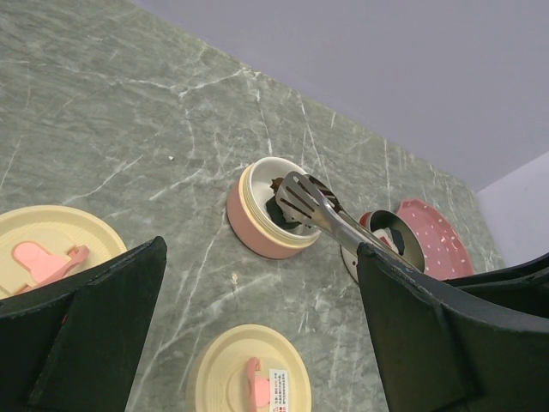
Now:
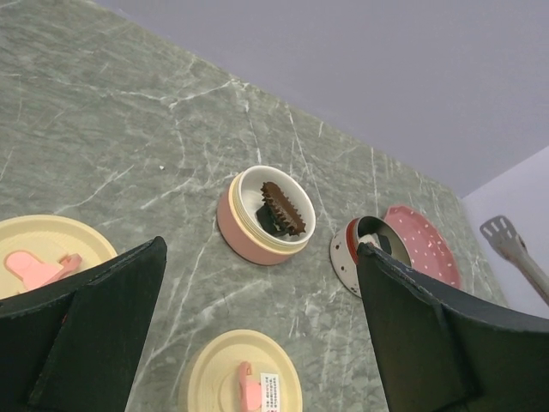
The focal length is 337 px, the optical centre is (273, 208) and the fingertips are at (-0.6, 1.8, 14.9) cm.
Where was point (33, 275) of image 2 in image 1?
[41, 266]
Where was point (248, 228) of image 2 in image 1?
[258, 221]
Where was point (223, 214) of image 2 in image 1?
[233, 206]
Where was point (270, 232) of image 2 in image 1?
[280, 225]
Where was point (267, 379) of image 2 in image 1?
[276, 375]
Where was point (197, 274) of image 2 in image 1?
[206, 267]
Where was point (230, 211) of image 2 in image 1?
[240, 203]
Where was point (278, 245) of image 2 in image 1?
[288, 238]
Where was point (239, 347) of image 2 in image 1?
[248, 342]
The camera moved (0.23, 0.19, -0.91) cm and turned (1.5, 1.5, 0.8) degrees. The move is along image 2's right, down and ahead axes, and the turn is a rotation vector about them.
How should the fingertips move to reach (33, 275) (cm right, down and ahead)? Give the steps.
Match in image 1: (41, 266)
Lens distortion: small
With the camera's turn undone = (41, 266) rotated by (-1.5, -1.5, -0.8) degrees = (27, 280)
Disparity in x = 27 - 33 = -6 px, too small to triangulate
Estimated depth ≈ 25.2 cm
Right of the camera ≈ -18.2 cm
Down from the camera ≈ 5.1 cm
From the fingertips = (right, down, depth) - fingertips = (-18.2, 5.1, 25.2) - (-0.6, 1.8, 14.9) = (-17.6, 3.3, 10.3) cm
Is that point where the fingertips would close? no
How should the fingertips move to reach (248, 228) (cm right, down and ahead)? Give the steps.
Match in image 1: (258, 221)
Lens distortion: small
With the camera's turn undone = (258, 221) rotated by (-1.5, -1.5, -0.8) degrees = (249, 230)
Disparity in y = 230 - 228 = 2 px, too small to triangulate
Estimated depth ≈ 36.0 cm
Right of the camera = (x - centre x) * depth / focal length = (248 - 273) * 36.0 / 337 = -2.7 cm
Down from the camera = (y - centre y) * depth / focal length = (228 - 208) * 36.0 / 337 = 2.1 cm
From the fingertips = (right, down, depth) - fingertips = (-2.7, 2.1, 36.0) - (-0.6, 1.8, 14.9) = (-2.1, 0.3, 21.1) cm
Is that point where the fingertips would close? no
